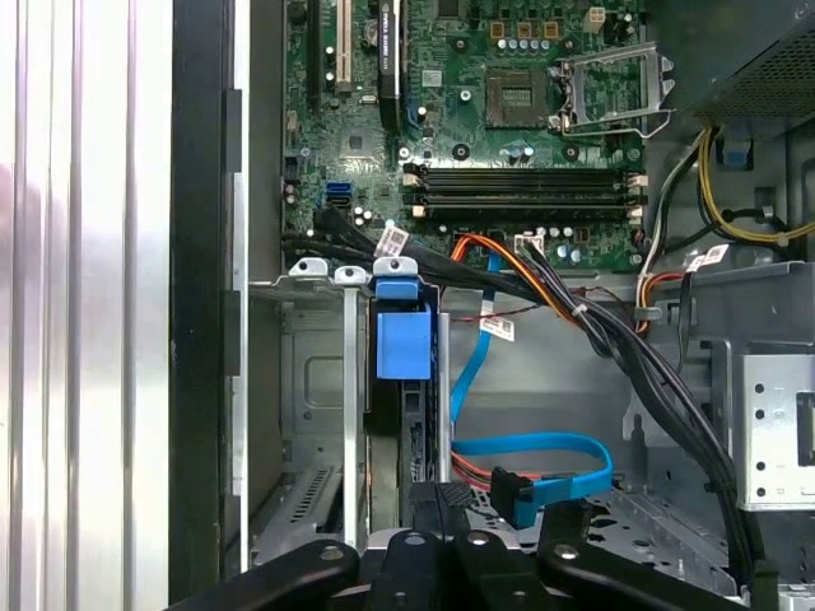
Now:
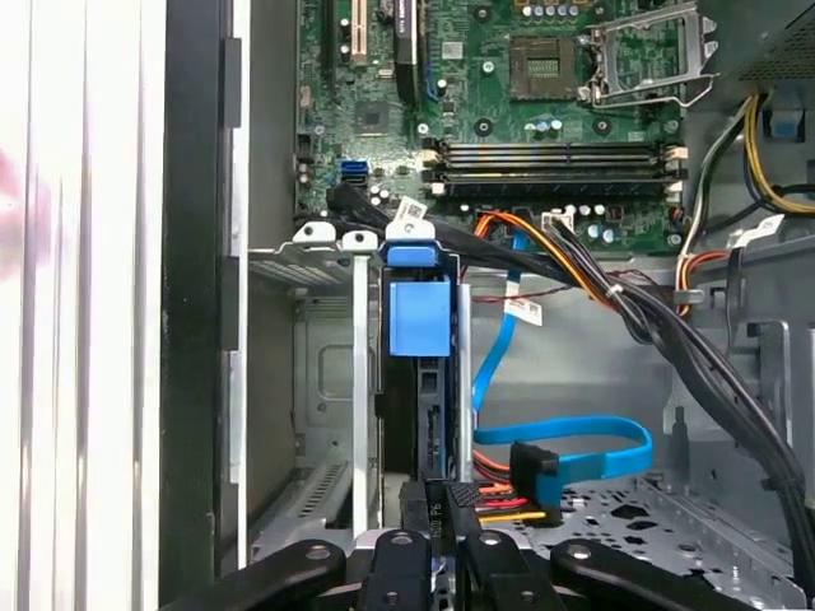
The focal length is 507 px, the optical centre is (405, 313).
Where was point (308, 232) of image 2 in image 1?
[303, 267]
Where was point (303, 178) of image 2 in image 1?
[290, 199]
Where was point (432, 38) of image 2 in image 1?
[412, 67]
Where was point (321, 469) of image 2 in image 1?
[308, 474]
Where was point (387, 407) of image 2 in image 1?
[373, 423]
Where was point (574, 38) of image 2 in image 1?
[546, 70]
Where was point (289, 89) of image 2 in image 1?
[276, 113]
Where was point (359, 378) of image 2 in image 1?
[349, 399]
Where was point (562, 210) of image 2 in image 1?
[533, 232]
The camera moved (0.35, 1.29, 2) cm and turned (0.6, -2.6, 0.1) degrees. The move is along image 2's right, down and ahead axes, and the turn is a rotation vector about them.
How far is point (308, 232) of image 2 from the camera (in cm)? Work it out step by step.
In image 1: (303, 267)
Lens distortion: small
With the camera's turn undone = (303, 267) rotated by (-0.6, 2.6, -0.1) degrees = (327, 273)
Shift in y = 273 - 232 = 41 px
Pixels from centre = 273 - 313 = -40 px
Depth = (focal length * move down - pixels from centre * move ahead) / shift = (507 * 1.29 - (-40) * 2) / 41 = (654.03 - (-80)) / 41 = 734.03 / 41 = 17.9 cm
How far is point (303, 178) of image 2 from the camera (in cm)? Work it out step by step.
In image 1: (290, 199)
Lens distortion: small
With the camera's turn undone = (290, 199) rotated by (-0.6, 2.6, -0.1) degrees = (314, 206)
Shift in y = 206 - 178 = 28 px
Pixels from centre = 206 - 313 = -107 px
Depth = (focal length * move down - pixels from centre * move ahead) / shift = (507 * 1.29 - (-107) * 2) / 28 = (654.03 - (-214)) / 28 = 868.03 / 28 = 31.0 cm
